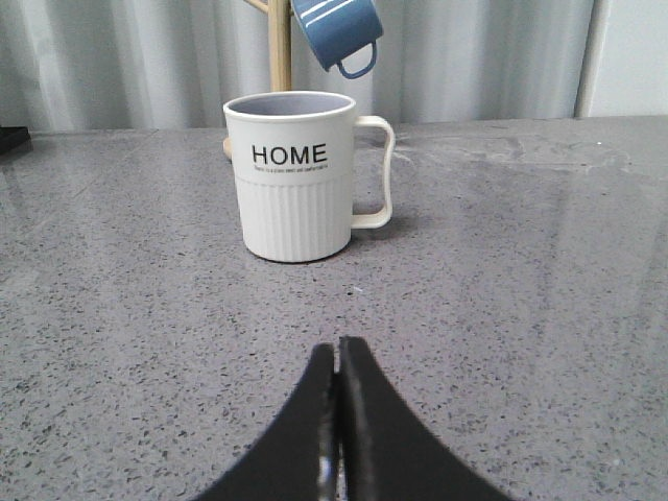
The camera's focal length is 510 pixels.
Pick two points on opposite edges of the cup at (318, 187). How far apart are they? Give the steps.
Actual size ≈ 11.5 cm
Opposite edges: (304, 91), (329, 255)
Size in the image = √((329 − 304)² + (255 − 91)²) = 166 px
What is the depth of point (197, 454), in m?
0.195
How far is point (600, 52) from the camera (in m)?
0.663
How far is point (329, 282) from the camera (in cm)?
31.1
